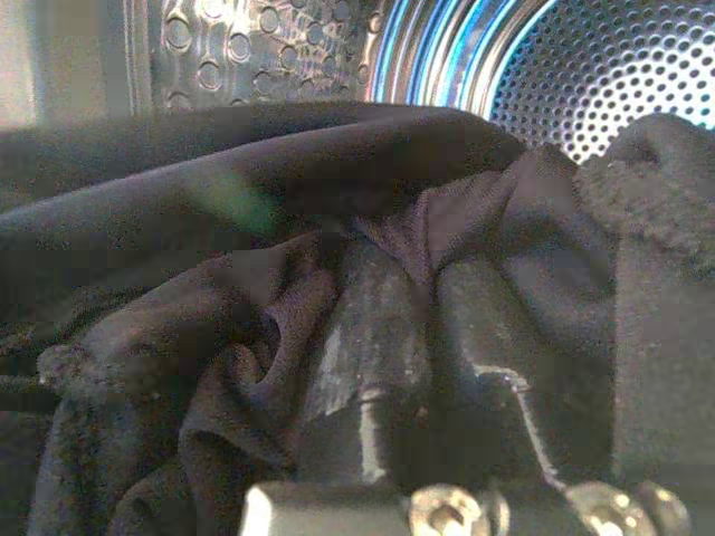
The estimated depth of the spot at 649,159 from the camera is 0.066 m.
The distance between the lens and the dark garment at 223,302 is 0.077 m.
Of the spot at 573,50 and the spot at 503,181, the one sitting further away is the spot at 573,50.
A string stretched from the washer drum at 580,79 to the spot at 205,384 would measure 0.530 m.
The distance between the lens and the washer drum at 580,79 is 0.480 m.
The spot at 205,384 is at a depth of 0.071 m.
